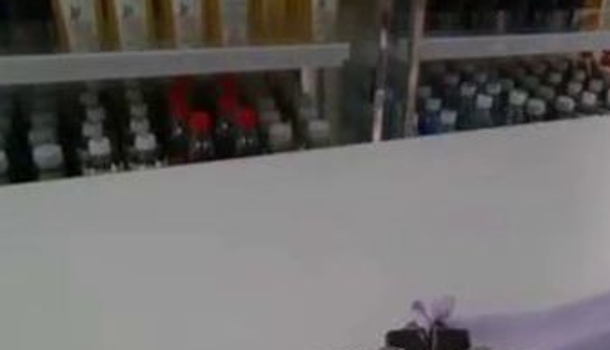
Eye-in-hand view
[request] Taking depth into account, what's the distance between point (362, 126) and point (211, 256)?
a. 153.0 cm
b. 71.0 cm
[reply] b
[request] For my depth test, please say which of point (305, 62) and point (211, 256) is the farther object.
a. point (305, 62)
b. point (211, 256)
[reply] a
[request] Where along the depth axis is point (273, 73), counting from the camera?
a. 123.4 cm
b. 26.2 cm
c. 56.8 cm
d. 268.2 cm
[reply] a
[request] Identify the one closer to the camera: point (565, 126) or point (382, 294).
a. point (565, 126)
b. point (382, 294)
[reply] b
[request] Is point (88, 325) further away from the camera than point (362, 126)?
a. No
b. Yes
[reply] a
